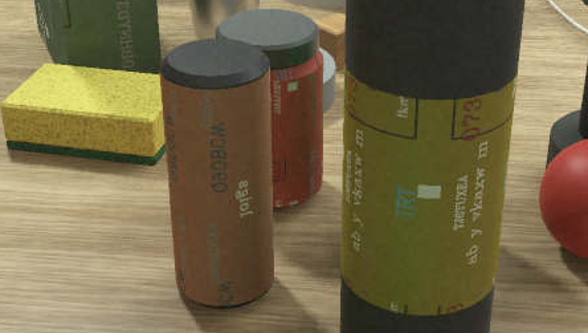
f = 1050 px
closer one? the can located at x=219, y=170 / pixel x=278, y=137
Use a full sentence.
The nearer to the camera, of the can located at x=219, y=170 and pixel x=278, y=137, is the can located at x=219, y=170.
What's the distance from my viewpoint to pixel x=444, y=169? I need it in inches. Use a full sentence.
Relative to the camera, pixel x=444, y=169 sits at a depth of 17.5 inches.
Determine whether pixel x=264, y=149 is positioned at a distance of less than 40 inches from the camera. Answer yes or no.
yes
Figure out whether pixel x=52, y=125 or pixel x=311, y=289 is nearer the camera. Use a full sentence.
The nearer to the camera, of pixel x=311, y=289 and pixel x=52, y=125, is pixel x=311, y=289.
